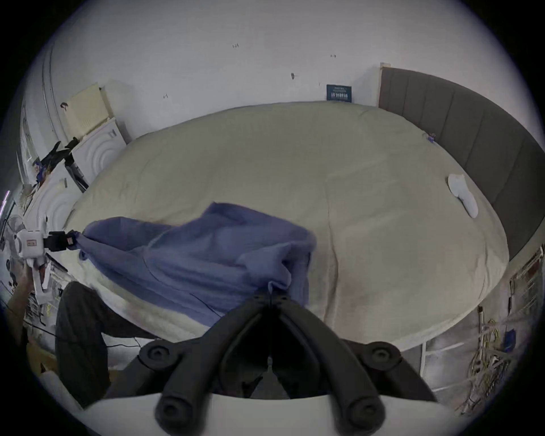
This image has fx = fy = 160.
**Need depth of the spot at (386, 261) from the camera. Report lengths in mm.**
186 millimeters

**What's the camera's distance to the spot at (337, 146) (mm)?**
384 millimeters

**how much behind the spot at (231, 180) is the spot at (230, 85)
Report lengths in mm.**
498 millimeters

